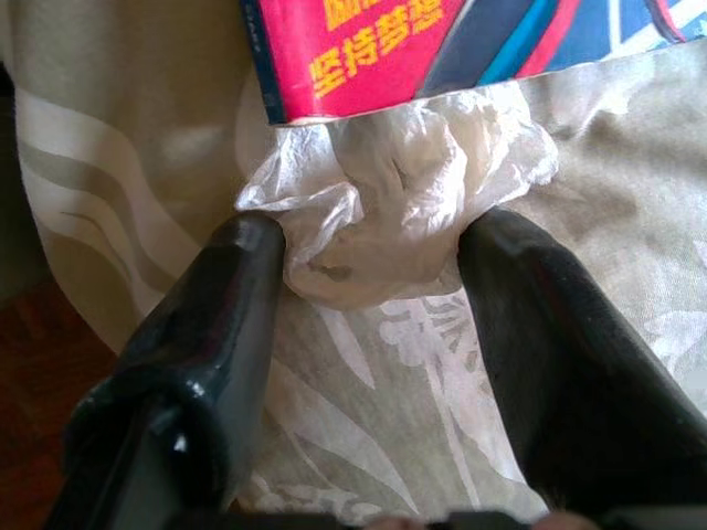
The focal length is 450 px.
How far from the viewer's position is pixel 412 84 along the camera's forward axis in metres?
0.075

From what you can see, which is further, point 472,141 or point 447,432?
point 447,432

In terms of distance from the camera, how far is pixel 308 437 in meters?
0.136

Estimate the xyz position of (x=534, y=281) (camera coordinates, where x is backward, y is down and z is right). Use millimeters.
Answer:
(-68, 2, 28)

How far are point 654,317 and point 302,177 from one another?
0.340 ft

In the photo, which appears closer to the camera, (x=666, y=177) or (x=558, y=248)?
(x=558, y=248)

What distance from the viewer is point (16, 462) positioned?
84.2 cm

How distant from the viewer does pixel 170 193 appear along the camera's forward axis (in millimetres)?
101

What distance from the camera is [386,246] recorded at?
3.80 inches

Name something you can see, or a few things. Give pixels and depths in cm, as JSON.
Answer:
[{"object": "crumpled white tissue", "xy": [398, 189], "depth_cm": 9.4}]

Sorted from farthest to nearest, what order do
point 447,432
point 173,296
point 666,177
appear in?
point 447,432 → point 666,177 → point 173,296

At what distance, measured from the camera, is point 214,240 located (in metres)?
0.091

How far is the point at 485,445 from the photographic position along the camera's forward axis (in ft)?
0.468

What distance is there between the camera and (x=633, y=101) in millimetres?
111

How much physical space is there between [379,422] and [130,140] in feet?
0.332

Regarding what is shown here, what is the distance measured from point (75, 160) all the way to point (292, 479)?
11.5 centimetres

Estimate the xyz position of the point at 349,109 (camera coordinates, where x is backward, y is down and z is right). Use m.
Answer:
(-0.075, -0.026, -0.001)

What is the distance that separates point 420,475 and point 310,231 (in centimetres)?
9.5
